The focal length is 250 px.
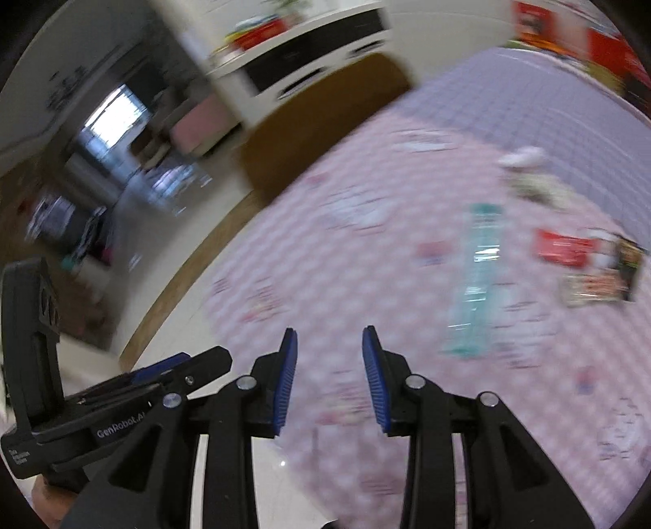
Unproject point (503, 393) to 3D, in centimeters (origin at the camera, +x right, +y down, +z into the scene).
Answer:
(15.2, 10.4, 15.5)

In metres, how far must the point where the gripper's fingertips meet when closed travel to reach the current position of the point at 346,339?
0.11

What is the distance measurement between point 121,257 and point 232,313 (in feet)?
10.51

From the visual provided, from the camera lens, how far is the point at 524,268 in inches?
7.52

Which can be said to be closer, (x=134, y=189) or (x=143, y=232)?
(x=143, y=232)

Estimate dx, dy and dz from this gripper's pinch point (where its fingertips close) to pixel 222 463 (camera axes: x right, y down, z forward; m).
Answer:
(-0.027, 0.010, -0.086)

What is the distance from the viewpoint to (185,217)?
193.6 cm

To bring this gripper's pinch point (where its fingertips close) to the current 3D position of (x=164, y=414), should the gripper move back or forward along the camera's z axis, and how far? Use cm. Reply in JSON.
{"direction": "back", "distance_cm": 7.3}

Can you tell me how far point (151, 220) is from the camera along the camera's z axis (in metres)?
2.30

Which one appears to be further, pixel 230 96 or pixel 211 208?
pixel 211 208

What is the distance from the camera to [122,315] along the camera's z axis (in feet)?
5.80

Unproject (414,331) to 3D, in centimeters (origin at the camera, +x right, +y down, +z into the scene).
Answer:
(7.9, 5.3, 21.2)

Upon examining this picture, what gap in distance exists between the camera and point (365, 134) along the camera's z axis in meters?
0.36

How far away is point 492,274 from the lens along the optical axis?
0.669 feet

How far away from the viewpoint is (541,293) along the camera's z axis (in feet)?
0.57

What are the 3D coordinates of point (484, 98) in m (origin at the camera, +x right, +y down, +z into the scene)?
(0.294, -0.325, 0.310)

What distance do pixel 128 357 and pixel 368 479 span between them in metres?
2.17

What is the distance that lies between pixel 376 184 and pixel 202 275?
1451mm

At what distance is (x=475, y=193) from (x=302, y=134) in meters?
0.29

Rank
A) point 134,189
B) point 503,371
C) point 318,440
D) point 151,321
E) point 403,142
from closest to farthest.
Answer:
point 503,371
point 318,440
point 403,142
point 151,321
point 134,189

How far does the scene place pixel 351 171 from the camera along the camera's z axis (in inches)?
12.91

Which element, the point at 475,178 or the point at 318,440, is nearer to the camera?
the point at 318,440

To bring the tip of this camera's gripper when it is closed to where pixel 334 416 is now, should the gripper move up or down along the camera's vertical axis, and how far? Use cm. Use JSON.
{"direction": "down", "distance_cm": 9.6}

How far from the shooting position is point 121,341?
1.61 metres

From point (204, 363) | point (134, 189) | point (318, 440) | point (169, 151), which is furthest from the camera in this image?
point (134, 189)

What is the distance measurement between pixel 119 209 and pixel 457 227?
17.314 feet

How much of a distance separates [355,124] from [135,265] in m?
2.60
